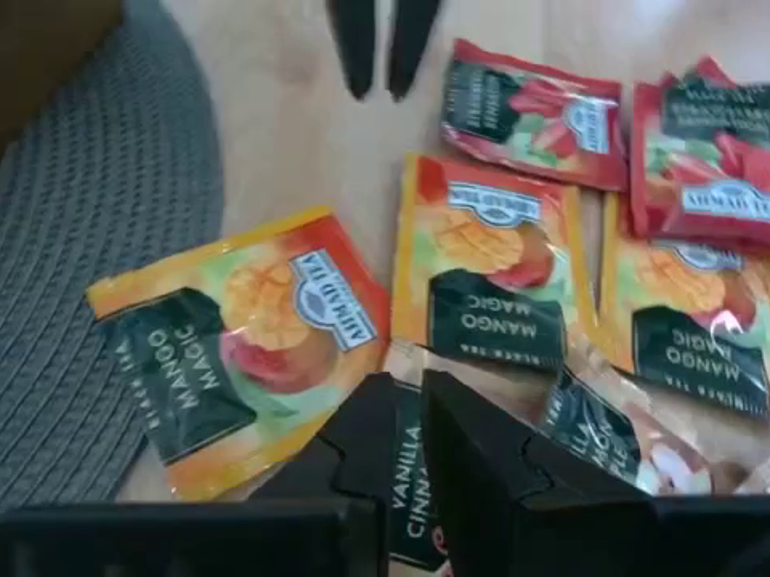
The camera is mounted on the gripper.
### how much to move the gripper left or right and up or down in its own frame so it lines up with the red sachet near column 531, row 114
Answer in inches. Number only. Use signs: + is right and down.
(2.3, -2.1)

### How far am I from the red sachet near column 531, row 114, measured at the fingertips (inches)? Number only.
5.5

